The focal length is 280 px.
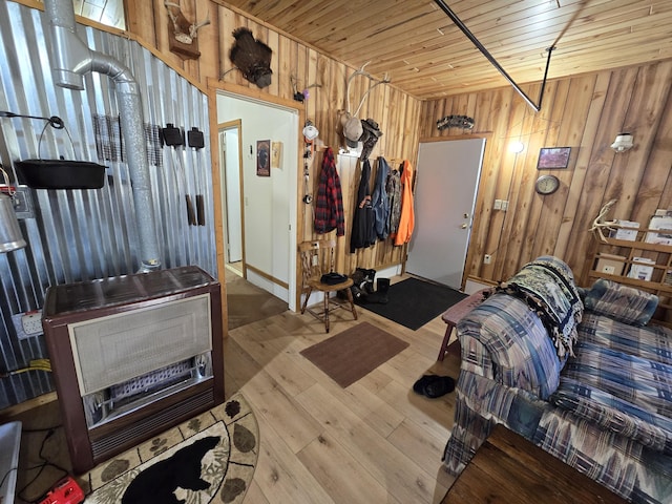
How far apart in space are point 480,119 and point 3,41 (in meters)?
4.11

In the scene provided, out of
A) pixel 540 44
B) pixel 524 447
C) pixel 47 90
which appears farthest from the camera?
pixel 540 44

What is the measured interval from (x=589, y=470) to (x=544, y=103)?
3.43 meters

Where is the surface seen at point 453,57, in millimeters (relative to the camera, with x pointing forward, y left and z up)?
(2553, -1068, 1778)

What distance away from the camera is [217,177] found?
7.25 ft

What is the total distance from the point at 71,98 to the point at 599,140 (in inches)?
168

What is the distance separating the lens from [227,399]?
1.86 meters

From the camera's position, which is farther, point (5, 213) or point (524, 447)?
point (5, 213)

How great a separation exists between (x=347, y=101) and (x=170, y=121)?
1.76 meters

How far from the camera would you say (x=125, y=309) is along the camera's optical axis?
133cm

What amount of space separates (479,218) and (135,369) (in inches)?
151

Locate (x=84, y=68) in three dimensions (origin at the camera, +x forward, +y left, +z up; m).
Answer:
(1.38, 1.24, 0.91)

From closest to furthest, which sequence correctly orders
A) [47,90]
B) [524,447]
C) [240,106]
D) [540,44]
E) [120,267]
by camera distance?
[524,447] → [47,90] → [120,267] → [540,44] → [240,106]

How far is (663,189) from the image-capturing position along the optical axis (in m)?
2.49

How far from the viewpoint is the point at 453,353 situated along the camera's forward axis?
2359mm

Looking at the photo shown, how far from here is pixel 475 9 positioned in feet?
6.03

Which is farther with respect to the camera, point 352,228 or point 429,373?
point 352,228

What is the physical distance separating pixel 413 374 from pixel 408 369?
62 millimetres

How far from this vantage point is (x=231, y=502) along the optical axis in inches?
50.5

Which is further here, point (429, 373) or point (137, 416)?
point (429, 373)

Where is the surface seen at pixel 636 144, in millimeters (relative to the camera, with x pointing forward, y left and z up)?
(2588, -2783, 996)

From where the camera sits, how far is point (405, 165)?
3.95m

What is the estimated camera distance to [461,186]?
12.4 ft
